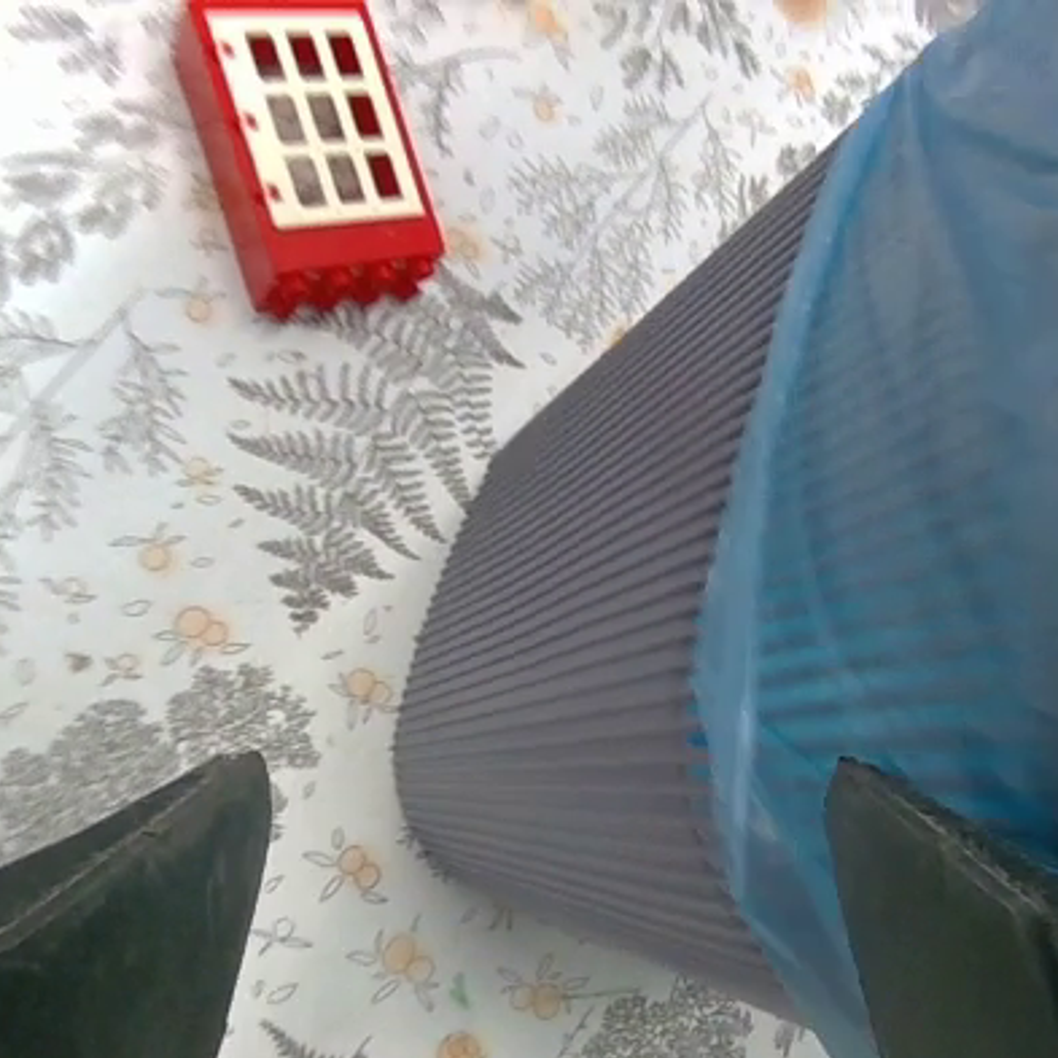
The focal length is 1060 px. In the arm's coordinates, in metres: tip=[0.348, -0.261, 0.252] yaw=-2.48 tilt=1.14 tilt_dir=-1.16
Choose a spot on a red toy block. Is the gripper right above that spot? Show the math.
Red toy block: at (294, 106)
Where the gripper would land: (238, 830)
Gap right in the image: about -0.006 m (measured parallel to the ground, though from here the point appears right of the landing spot)
Gap up in the image: about 0.237 m
Image right, in the arm's axes = (cos(yaw), sin(yaw)) = (cos(-2.48), sin(-2.48)) = (-0.789, -0.614)
Image up, in the arm's axes = (-sin(yaw), cos(yaw)) = (0.614, -0.789)
Move = gap right * image right + gap up * image up = -0.006 * (-0.789, -0.614) + 0.237 * (0.614, -0.789) = (0.150, -0.183) m
New position = tip + move = (0.348, -0.261) + (0.150, -0.183) = (0.498, -0.444) m
Distance to move = sqrt(0.150^2 + (-0.183)^2) = 0.237 m
Lined up (within 0.02 m)? 0.237 >= 0.02, so no
